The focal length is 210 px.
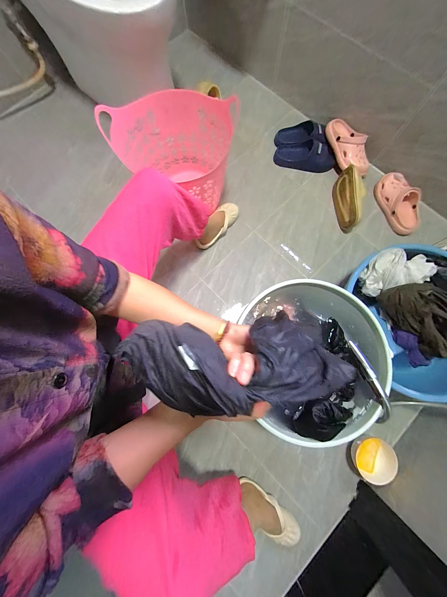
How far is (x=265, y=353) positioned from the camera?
0.846 feet

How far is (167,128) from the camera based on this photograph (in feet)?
2.579

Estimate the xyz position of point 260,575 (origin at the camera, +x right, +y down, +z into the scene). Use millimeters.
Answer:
(116, 866, 649)

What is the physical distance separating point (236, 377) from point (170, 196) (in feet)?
1.294

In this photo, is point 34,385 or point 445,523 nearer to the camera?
point 34,385

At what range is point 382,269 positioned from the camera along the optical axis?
650mm

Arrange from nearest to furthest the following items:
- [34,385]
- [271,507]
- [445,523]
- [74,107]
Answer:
[34,385] < [445,523] < [271,507] < [74,107]

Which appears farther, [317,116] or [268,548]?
[317,116]

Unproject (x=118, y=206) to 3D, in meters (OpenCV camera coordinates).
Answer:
(-0.213, -0.187, 0.421)

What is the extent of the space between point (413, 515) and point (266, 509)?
375 millimetres

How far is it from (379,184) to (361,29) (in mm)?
527

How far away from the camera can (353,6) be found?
71.0cm

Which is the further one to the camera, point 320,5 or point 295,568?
point 320,5

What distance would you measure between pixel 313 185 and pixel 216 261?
0.583m

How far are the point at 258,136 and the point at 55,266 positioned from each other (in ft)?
3.772

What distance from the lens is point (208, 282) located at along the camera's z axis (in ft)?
2.766

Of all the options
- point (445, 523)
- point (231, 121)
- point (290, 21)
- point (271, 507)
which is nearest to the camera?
point (445, 523)

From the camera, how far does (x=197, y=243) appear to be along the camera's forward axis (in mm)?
836

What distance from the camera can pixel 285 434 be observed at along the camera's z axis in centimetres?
42.4

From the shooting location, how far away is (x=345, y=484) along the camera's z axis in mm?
686

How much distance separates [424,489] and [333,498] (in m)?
0.256

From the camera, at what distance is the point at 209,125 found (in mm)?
746

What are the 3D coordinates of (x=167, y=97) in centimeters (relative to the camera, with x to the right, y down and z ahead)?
(-18.3, -66.2, 68.3)
